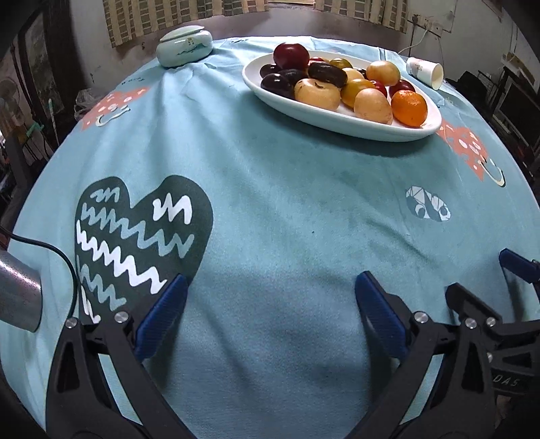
Quick one: the lidded ceramic jar seen at (183, 46) nearer the lens than the red apple seen at (291, 56)? -> No
quick q: the teal tablecloth seen at (287, 203) farther from cam than the surface at (112, 161)? -> No
In the actual world, the surface at (421, 230) is how far from the lidded ceramic jar seen at (183, 46) (cm)? Reply in plain English. -> Somewhere around 50.3 cm.
how far away is the surface at (243, 155) from the camera in this shot
I need it in cm. Reply in plain English. -> Roughly 16.4 cm from the viewpoint.
is the surface at (409, 253) behind the surface at (276, 74) depth-wise -> No
